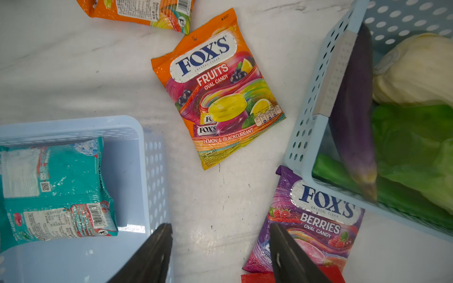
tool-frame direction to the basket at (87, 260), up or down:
down
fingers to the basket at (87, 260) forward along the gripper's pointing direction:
0.072 m
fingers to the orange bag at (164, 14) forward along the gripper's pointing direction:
0.198 m
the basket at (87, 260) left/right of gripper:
left
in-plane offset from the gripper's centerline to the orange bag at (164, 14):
0.077 m to the left; 0.136 m up
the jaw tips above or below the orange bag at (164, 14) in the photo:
below
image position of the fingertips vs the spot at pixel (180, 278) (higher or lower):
higher
